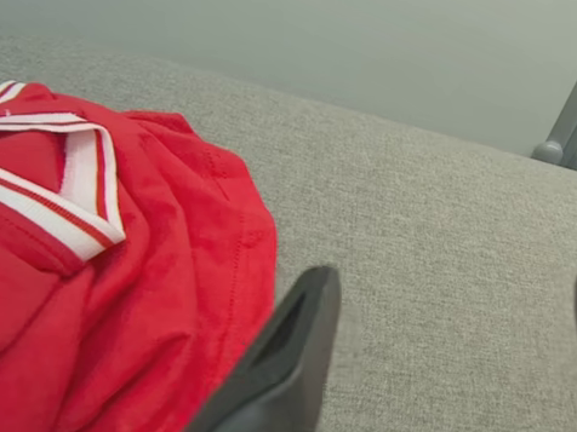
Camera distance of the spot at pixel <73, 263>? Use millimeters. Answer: That's 215 millimeters.
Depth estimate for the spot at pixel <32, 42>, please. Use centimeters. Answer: The depth is 38.6 centimeters.
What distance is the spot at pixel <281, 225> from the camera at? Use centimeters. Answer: That's 28.4 centimeters.
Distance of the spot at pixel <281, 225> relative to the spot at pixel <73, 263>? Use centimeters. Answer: Just about 9.7 centimeters.
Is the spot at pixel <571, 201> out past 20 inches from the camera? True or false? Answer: false
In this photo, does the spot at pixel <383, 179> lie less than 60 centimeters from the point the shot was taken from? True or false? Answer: true
